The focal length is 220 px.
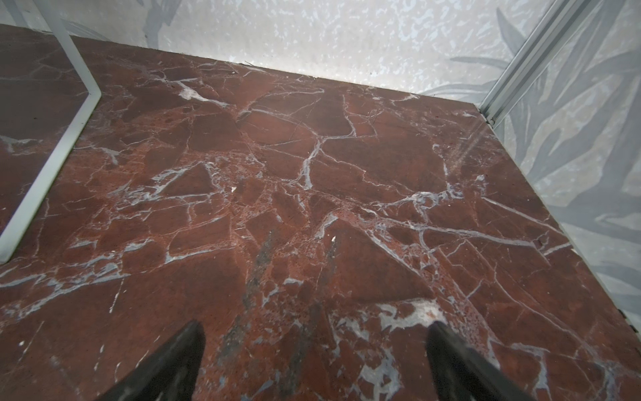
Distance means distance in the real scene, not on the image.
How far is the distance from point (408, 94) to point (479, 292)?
0.303m

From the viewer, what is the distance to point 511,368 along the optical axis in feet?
0.507

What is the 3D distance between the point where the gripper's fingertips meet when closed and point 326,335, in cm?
6.7

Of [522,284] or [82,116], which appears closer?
[522,284]

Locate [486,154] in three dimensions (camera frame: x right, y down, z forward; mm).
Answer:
(235, -60, 302)

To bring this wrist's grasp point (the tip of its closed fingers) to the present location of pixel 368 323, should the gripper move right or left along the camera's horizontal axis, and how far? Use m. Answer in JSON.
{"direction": "right", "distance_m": 0.041}

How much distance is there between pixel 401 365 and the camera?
147 mm

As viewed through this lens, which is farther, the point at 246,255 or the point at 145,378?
the point at 246,255

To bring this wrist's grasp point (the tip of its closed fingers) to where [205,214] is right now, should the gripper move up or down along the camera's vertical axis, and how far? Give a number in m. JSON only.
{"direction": "up", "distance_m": 0.041}

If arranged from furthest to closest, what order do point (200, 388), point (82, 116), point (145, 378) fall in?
point (82, 116) > point (200, 388) > point (145, 378)

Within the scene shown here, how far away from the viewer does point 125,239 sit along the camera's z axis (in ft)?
0.560

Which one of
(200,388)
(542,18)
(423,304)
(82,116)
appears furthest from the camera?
(542,18)

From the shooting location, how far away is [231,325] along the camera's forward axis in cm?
14.7

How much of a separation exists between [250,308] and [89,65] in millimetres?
377

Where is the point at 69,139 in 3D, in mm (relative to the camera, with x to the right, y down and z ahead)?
(-235, -57, 219)

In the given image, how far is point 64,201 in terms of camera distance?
18.2 centimetres

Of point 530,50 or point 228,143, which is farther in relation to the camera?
point 530,50

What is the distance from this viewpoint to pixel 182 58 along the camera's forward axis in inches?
13.45

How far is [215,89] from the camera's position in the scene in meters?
0.307

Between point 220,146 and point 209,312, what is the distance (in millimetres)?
159

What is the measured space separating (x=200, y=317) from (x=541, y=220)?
1.114ft

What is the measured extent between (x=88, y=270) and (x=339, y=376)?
0.180 meters

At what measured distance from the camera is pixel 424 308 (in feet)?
0.559

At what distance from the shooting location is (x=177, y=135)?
0.244 m

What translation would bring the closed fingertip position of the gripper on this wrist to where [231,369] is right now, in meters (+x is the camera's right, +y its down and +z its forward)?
(-0.047, 0.043, 0.040)

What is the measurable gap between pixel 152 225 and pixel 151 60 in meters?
0.278

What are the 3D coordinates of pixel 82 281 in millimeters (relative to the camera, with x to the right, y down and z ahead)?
(-153, 49, 151)
